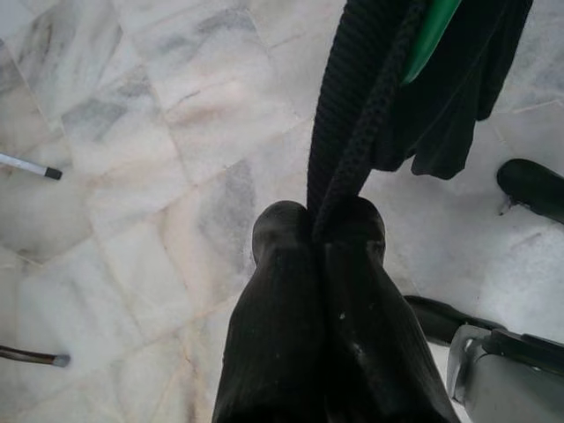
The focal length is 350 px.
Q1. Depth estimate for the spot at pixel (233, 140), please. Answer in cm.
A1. 72.7

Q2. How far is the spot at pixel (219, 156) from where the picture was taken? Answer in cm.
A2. 73.0

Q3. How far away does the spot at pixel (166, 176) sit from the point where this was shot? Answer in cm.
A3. 75.8

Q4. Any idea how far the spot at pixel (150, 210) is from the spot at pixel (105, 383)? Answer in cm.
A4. 38.1

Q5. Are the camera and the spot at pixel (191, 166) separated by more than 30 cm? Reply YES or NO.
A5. YES

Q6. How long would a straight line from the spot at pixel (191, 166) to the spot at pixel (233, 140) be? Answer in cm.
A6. 10.5

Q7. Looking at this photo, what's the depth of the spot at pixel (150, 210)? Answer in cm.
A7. 75.9

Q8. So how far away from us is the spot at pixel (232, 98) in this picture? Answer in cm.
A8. 73.7

